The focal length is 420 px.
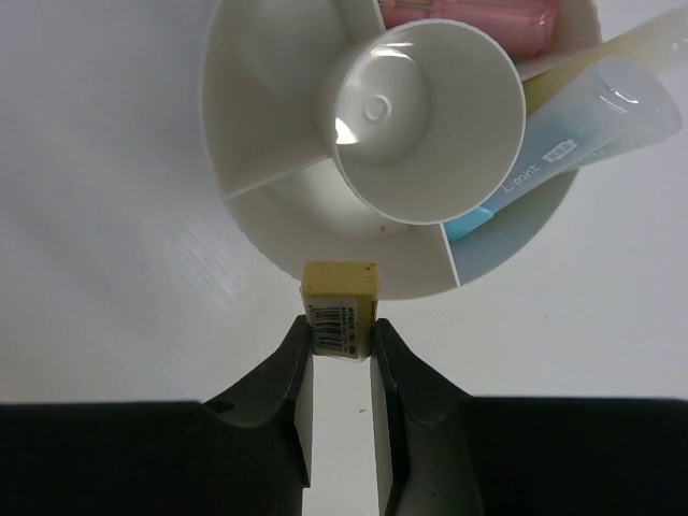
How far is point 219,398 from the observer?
3.02 inches

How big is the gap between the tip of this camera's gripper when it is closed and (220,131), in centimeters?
8.8

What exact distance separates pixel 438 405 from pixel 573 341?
0.995ft

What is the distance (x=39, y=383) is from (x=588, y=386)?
0.41 metres

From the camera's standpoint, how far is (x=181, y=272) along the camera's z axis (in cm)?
26.1

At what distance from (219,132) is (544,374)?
0.31 m

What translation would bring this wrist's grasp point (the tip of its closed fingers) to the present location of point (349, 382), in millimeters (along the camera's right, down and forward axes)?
(1, 67, 165)

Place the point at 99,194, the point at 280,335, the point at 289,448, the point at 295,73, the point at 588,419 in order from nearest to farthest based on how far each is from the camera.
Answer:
1. the point at 588,419
2. the point at 289,448
3. the point at 295,73
4. the point at 99,194
5. the point at 280,335

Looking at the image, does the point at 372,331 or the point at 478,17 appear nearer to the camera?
the point at 372,331

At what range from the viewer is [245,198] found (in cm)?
17.3

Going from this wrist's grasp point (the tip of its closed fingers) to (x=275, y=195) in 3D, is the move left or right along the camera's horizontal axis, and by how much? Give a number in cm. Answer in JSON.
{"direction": "left", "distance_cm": 3.8}

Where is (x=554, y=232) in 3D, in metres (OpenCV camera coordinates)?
(0.137, -0.021, 0.285)

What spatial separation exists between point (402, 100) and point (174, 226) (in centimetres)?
14.8

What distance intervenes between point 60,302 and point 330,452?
223 millimetres

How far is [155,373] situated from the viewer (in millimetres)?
288

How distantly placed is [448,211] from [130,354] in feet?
0.79

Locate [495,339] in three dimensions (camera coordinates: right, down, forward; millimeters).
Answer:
(107, 57, 316)

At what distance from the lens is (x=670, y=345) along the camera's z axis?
13.59 inches

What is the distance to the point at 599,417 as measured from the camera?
0.03 meters

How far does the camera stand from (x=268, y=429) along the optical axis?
0.139 ft

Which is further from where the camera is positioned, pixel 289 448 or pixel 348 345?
pixel 348 345

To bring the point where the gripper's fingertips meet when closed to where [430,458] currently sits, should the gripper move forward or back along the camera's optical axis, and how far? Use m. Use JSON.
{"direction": "back", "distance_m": 0.102}

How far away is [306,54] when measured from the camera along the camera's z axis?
0.21m

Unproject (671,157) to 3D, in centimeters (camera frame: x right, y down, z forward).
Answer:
(21.0, -6.9, 27.4)

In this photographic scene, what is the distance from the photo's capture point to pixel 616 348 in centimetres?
33.9

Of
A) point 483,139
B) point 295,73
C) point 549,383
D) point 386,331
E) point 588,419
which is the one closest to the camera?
point 588,419

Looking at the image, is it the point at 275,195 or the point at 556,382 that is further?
the point at 556,382
